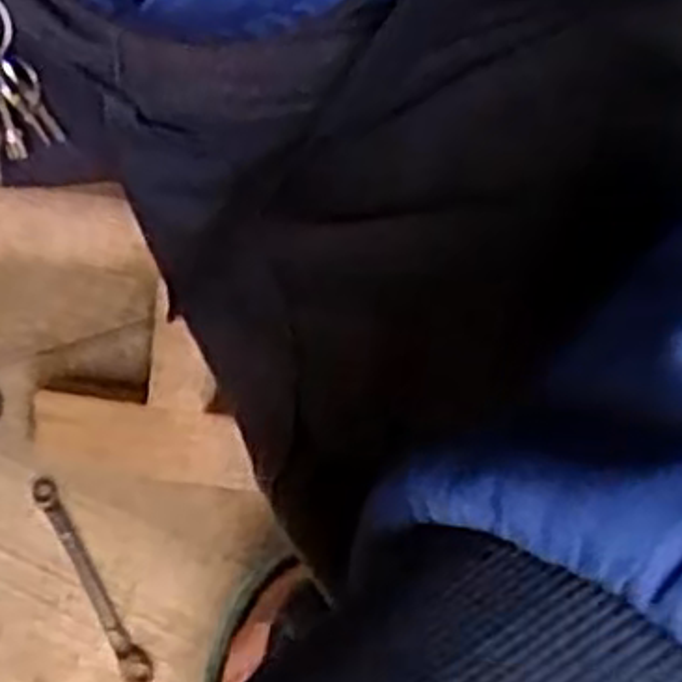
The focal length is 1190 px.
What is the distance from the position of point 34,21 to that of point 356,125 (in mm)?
141

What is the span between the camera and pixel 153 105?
446 millimetres

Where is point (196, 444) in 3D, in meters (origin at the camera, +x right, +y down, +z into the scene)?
(-0.085, 0.060, 0.695)

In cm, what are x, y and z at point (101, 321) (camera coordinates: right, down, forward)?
(-15.9, -1.3, 78.2)

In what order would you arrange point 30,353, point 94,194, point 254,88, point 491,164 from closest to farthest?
point 491,164 → point 254,88 → point 94,194 → point 30,353

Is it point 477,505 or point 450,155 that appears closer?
point 477,505

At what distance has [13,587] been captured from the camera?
0.70m

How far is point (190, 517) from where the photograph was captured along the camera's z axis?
72.2 cm

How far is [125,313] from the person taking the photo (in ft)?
2.58

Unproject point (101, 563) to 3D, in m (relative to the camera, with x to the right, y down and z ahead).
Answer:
(-0.141, 0.131, 0.700)

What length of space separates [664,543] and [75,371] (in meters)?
0.67

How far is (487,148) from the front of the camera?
36.6 centimetres

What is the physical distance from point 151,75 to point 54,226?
132mm

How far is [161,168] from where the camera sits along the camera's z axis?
1.534 feet

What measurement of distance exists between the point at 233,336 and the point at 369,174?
0.260 feet

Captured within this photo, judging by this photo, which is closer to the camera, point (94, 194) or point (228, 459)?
point (94, 194)

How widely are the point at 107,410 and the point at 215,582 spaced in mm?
119

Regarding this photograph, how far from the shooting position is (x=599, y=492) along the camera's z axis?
0.13m

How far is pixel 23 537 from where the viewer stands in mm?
715

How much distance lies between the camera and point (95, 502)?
0.72 meters

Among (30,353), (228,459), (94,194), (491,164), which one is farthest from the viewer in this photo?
(30,353)

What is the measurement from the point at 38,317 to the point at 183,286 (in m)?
0.35

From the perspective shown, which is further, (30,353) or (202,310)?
(30,353)
